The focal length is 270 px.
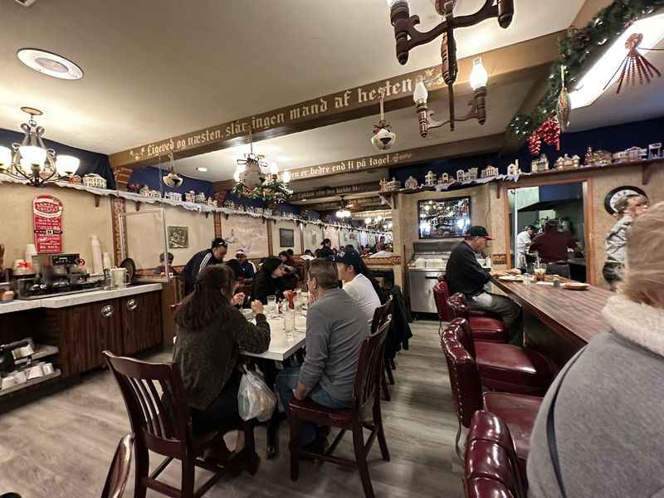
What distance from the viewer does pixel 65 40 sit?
2082mm

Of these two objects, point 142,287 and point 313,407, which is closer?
point 313,407

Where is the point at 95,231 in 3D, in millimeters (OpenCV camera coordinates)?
(-3701, -280, 4254)

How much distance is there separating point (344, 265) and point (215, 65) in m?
2.18

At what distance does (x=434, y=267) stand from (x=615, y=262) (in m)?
2.68

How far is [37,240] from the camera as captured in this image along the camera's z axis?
364 centimetres

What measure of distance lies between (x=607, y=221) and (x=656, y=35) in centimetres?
329

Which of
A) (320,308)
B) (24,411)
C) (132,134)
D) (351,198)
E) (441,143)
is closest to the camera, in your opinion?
(320,308)

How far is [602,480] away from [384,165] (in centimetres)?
530

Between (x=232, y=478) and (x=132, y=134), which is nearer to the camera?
(x=232, y=478)

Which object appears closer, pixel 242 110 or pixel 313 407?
pixel 313 407

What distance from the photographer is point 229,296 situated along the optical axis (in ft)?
5.91

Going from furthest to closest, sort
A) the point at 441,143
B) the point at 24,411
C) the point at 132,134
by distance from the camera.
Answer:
the point at 441,143 > the point at 132,134 > the point at 24,411

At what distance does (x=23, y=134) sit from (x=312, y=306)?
5.00 m

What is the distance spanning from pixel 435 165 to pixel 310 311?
5.03 m

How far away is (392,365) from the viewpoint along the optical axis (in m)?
3.13

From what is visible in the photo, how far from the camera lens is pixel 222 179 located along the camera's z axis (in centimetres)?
635

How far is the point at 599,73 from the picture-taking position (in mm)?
2363

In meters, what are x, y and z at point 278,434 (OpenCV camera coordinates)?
(-0.43, 1.49, 2.18)

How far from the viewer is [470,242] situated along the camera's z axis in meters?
3.49

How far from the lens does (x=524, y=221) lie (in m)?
8.84

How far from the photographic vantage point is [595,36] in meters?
1.77

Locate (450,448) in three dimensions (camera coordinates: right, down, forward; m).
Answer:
(0.84, 1.42, 1.93)
